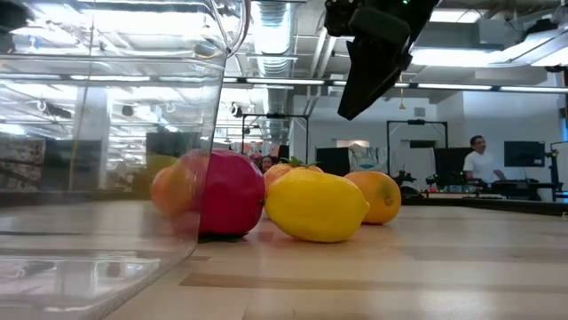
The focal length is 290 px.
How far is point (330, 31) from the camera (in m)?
0.381
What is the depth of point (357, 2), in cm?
32.0
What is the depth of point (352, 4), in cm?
31.5
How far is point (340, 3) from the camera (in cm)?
31.9
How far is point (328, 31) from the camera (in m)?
0.375
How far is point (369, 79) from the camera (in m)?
0.313
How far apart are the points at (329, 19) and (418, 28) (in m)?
0.100
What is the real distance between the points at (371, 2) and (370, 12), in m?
0.082
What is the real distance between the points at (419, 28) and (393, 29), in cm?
9.1
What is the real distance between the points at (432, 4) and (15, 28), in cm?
38.4
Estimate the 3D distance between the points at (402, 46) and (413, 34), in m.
0.014
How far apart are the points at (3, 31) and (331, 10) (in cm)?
30.8
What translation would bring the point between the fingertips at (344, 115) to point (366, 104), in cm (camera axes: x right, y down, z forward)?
3.3, -1.7, 2.0
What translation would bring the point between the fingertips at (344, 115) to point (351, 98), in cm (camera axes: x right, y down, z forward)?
-0.2, -1.3, -4.1
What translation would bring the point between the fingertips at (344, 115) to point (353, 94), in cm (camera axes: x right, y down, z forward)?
0.1, -1.6, -4.4
